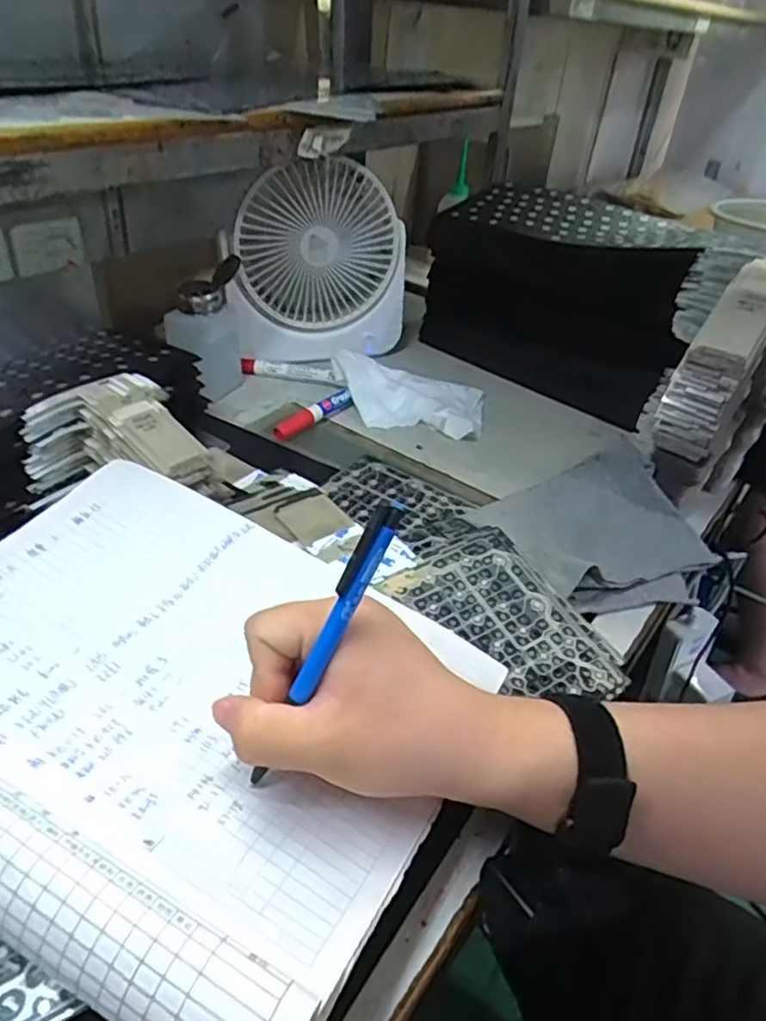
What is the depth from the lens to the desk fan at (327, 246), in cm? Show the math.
Edge pixels: (315, 159), (315, 361)
True size parallel to the image plane ≈ 20.7 cm
Size in pixels = 361 - 159 = 202 px
Focal length ≈ 660 px
Distance = focal length * true size / size in pixels = 660 * 20.7 / 202 = 67.6 cm
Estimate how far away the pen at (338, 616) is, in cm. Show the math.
Edge pixels: (393, 503), (293, 706)
True size parallel to the image plane ≈ 9.2 cm
Size in pixels = sqrt((393 - 293)^2 + (706 - 503)^2) = 226 px
Distance = focal length * true size / size in pixels = 660 * 9.2 / 226 = 26.9 cm
